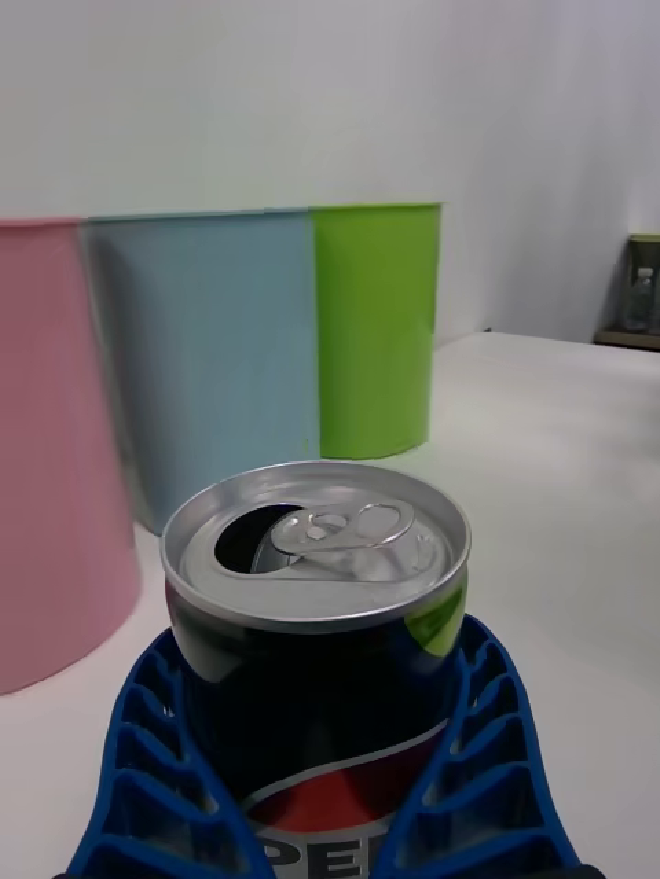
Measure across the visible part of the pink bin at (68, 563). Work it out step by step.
Real size ~ 22.5 cm
Opposite edges: (69, 221), (69, 664)
Apparent size = 664 - 221 = 443 px
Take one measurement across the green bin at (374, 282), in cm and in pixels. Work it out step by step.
Real size ~ 21.7 cm
Opposite edges: (376, 206), (384, 456)
Apparent size = sqrt((384 - 376)**2 + (456 - 206)**2) = 250 px
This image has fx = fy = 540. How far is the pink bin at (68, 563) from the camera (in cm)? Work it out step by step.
Depth = focal length * real size / apparent size = 540 * 22.5 / 443 = 27.4 cm
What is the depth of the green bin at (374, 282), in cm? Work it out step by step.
Depth = focal length * real size / apparent size = 540 * 21.7 / 250 = 46.9 cm
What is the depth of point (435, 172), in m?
0.752
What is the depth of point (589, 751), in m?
0.229
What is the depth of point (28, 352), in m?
0.234
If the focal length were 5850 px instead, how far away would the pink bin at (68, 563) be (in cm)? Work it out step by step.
Depth = focal length * real size / apparent size = 5850 * 22.5 / 443 = 297.1 cm
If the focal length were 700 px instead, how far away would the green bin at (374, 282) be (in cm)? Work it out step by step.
Depth = focal length * real size / apparent size = 700 * 21.7 / 250 = 60.8 cm
